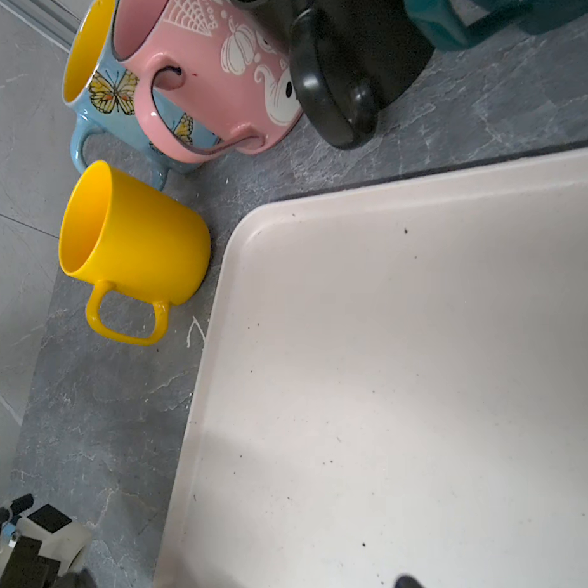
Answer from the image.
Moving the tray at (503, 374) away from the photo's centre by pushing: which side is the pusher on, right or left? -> left
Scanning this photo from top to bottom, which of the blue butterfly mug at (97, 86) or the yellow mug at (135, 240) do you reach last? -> the yellow mug
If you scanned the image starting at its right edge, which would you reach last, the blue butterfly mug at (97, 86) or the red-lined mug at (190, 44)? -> the blue butterfly mug
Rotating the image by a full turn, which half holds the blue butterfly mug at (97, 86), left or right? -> left
